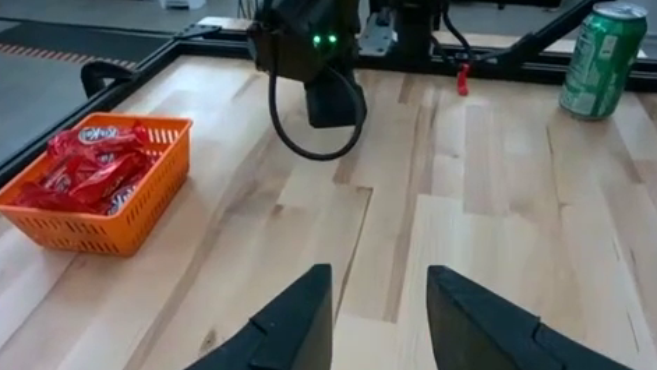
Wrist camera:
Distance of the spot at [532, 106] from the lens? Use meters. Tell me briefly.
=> From the lens, the spot at [532, 106] is about 0.581 meters away.
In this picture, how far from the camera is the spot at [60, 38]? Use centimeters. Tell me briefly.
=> Measured from the camera, the spot at [60, 38] is 354.3 centimeters away.
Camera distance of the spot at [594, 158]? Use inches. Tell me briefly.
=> Relative to the camera, the spot at [594, 158] sits at a depth of 19.1 inches.
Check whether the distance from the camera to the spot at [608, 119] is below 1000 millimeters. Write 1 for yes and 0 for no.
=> 1
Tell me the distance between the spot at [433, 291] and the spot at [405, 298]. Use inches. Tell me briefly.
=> The spot at [433, 291] and the spot at [405, 298] are 10.1 inches apart.
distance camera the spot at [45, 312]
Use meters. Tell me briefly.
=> The spot at [45, 312] has a depth from the camera of 0.343 meters.
